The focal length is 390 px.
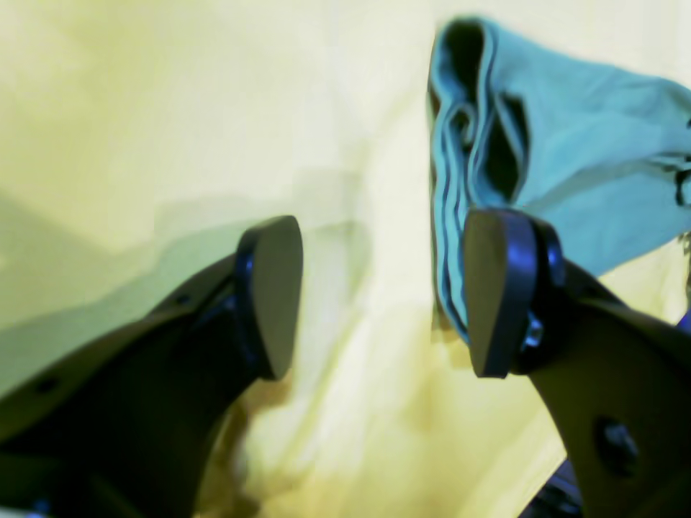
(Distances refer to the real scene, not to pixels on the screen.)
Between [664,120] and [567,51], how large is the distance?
16.2 cm

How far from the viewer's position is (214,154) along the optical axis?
13.1 centimetres

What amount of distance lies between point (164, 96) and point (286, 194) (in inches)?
1.82

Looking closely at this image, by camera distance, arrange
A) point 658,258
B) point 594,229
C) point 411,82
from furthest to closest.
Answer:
point 658,258, point 594,229, point 411,82

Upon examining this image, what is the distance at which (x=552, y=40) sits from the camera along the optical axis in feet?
0.761

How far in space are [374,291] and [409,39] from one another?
0.108m

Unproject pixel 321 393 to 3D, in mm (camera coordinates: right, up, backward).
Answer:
(-9, -54, -157)

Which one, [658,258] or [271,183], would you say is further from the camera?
[658,258]

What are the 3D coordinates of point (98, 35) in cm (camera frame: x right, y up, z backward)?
(-6.5, 6.0, -11.3)

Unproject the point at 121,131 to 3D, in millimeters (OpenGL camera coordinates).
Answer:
(-62, 36, -118)

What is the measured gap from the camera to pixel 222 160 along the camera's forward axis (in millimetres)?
132

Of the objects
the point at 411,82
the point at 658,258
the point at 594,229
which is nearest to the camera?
the point at 411,82

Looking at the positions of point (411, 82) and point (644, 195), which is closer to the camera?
point (411, 82)

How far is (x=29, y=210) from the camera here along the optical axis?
10.9 cm

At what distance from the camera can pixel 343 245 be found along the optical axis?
0.158m

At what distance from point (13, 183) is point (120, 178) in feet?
0.075

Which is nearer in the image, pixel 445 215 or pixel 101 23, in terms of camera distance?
pixel 101 23

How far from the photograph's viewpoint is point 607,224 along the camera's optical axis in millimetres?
296

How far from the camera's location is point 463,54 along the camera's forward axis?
173 millimetres

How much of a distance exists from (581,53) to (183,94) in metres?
0.264

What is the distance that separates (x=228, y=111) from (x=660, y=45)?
0.415m

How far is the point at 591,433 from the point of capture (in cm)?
6.9

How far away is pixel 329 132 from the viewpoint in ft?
0.493
